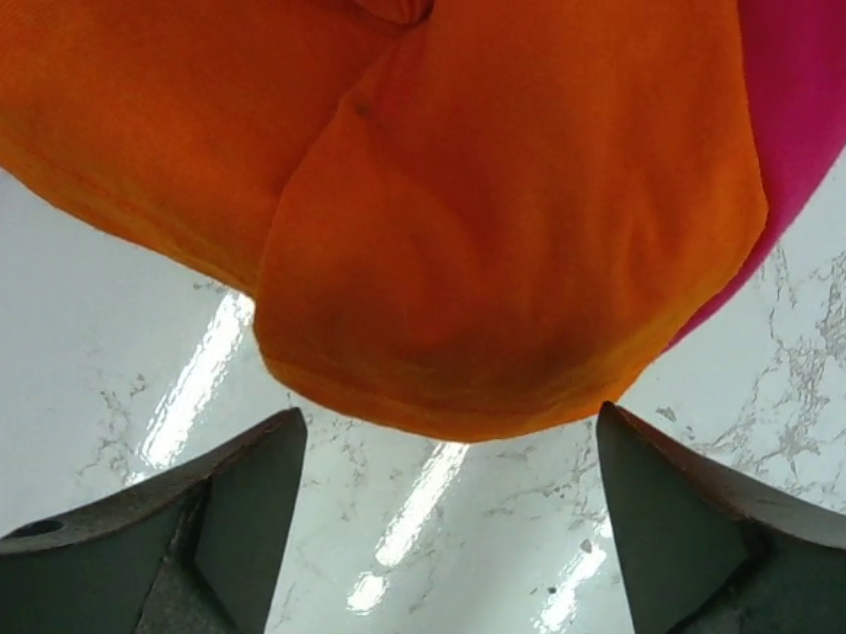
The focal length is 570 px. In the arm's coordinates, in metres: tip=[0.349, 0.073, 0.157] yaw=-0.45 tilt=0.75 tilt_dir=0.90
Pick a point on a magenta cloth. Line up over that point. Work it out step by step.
Magenta cloth: pixel (822, 58)
Spot straight below the gripper: (447, 422)
Gap right in the image ≈ 0.070 m
Gap up in the image ≈ 0.083 m
Image right, in the arm's axes = (cos(yaw), sin(yaw)) = (cos(-0.45), sin(-0.45)) = (0.900, -0.435)
Image up, in the arm's axes = (-sin(yaw), cos(yaw)) = (0.435, 0.900)
Move = gap right × image right + gap up × image up = 0.070 × (0.900, -0.435) + 0.083 × (0.435, 0.900) = (0.099, 0.044) m
Target = tip + move = (0.349, 0.073) + (0.099, 0.044) = (0.448, 0.117) m
Distance to move = √(0.099² + 0.044²) = 0.108 m
Lined up before the move (within 0.02 m)? 0.108 ≥ 0.02, so no
